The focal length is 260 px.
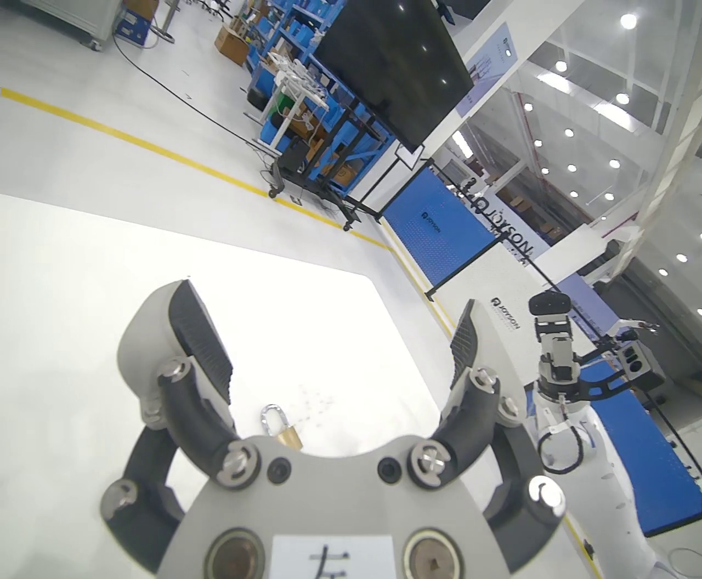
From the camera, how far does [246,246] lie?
1.685 meters

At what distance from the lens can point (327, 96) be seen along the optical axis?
2.770 m

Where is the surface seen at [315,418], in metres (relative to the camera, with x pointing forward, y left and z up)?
(0.427, 0.044, -0.210)

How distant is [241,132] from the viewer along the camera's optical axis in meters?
2.653

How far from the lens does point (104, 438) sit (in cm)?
24.6

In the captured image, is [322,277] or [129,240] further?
[322,277]

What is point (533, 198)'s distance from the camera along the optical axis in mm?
6701

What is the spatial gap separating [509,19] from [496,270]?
271.5cm

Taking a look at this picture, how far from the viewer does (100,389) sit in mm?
266

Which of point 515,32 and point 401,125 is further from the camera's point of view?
point 515,32

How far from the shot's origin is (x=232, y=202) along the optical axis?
6.064ft

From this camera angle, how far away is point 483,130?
20.928ft

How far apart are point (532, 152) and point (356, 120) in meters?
6.119

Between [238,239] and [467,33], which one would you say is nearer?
[238,239]

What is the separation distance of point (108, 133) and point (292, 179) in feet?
4.448

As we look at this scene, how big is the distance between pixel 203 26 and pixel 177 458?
647.0cm

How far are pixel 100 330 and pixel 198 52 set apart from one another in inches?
183.94

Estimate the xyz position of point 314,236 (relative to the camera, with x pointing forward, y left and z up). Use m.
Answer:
(2.399, 0.247, 0.500)

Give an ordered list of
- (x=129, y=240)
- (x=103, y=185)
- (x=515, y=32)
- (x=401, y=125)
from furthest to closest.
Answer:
(x=515, y=32) > (x=401, y=125) > (x=103, y=185) > (x=129, y=240)

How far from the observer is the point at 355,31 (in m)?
1.647

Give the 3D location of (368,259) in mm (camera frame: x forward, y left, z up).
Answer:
(2932, -299, 347)

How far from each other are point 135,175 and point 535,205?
8344mm

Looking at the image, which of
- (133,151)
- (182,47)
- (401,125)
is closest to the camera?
(133,151)
